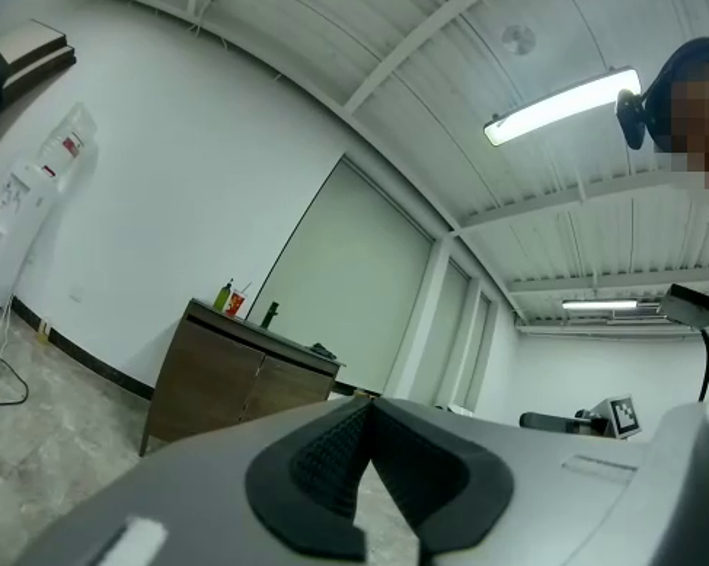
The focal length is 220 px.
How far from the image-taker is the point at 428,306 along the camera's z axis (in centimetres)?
249.1

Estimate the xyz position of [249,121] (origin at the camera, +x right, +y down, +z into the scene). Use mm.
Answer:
(-887, -1349, 1527)

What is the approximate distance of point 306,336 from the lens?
5.914 feet

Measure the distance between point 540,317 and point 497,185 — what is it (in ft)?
12.863

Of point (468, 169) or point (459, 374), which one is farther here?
point (459, 374)

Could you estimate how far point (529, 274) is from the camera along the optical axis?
3129 millimetres

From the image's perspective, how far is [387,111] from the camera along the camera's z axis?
186.6 centimetres

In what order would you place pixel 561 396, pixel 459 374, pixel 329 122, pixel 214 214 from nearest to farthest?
pixel 214 214 → pixel 329 122 → pixel 459 374 → pixel 561 396

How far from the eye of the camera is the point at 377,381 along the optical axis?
7.127 ft

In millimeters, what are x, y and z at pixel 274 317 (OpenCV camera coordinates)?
(-632, 272, 1673)

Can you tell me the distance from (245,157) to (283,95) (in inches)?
33.08

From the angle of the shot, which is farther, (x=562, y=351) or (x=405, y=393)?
(x=562, y=351)

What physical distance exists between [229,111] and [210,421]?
2.153 m

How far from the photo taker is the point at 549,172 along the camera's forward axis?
1630 mm

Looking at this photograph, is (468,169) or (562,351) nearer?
(468,169)

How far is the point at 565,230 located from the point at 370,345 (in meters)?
2.846

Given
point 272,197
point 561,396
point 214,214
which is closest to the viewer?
point 214,214

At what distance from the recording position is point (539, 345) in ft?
12.728

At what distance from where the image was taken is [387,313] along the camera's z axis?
2329 mm

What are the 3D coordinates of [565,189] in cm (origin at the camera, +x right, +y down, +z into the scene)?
(223.7, -103.8, 166.9)

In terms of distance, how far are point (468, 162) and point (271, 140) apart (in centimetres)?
194.9

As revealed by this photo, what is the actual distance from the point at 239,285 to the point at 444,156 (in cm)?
233.7

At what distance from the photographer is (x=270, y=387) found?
0.929 meters
